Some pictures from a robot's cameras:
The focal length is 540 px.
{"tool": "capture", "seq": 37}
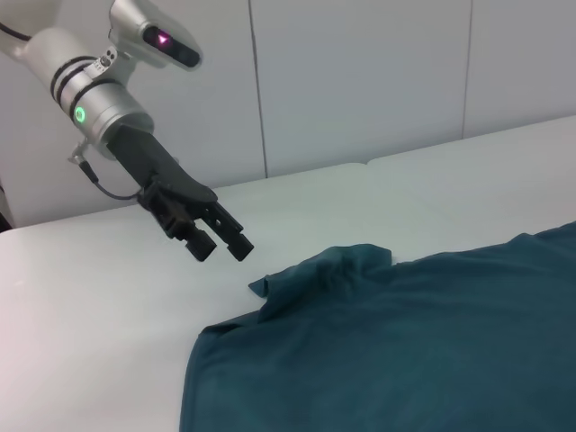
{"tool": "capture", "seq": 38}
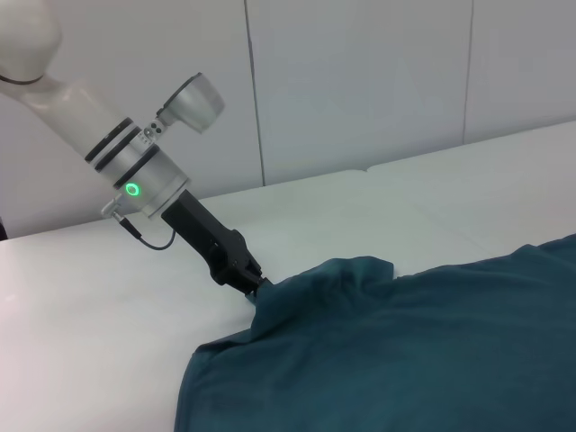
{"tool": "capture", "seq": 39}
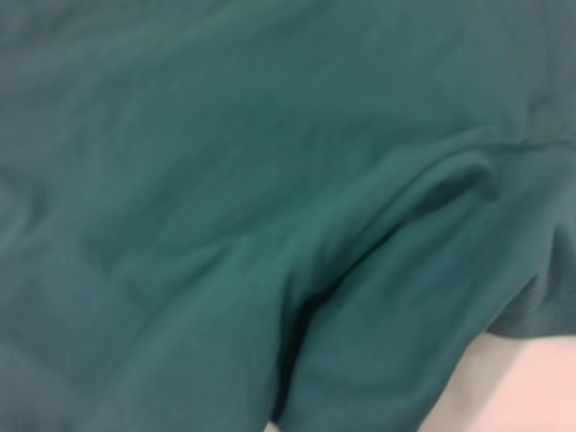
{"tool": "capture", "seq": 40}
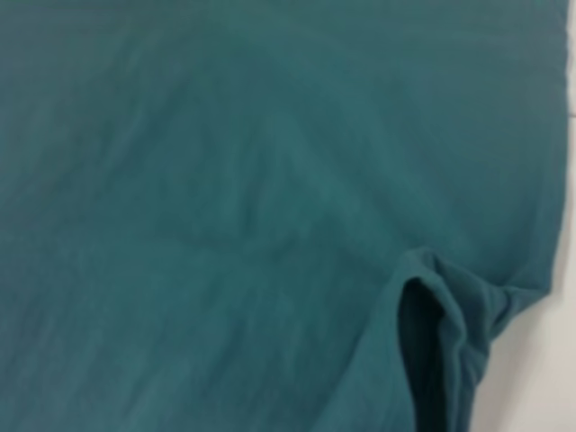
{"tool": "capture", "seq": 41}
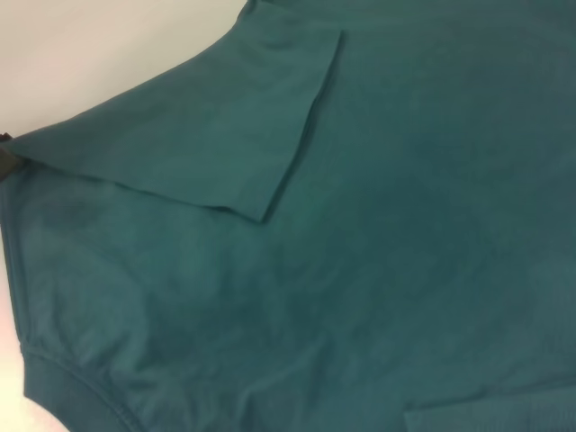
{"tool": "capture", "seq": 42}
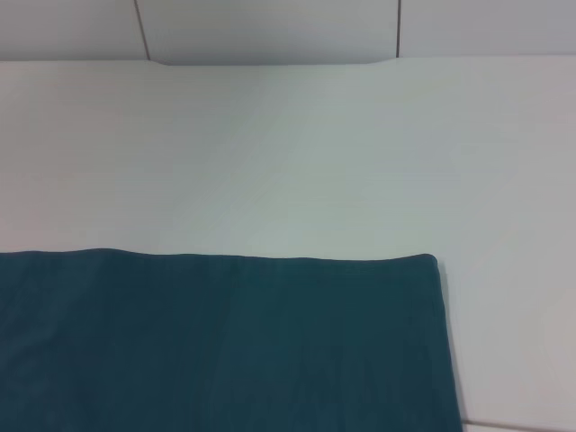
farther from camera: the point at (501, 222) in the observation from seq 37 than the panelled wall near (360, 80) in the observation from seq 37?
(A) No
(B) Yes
A

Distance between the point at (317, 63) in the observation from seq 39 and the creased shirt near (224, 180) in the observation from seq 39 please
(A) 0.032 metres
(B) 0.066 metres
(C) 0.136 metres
B

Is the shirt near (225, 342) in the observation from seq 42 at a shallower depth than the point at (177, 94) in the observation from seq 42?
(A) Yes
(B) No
A

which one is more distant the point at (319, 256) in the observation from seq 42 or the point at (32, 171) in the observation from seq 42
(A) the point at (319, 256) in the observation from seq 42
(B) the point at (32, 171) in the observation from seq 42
B

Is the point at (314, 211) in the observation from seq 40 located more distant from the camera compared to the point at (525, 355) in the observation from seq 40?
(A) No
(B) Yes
B

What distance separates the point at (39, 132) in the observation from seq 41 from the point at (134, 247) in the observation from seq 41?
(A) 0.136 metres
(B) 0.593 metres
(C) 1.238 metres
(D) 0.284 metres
A

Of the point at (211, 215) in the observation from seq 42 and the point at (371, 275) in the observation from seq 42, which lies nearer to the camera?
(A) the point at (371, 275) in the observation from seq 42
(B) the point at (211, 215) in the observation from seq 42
A

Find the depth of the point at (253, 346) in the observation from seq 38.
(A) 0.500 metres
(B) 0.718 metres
A

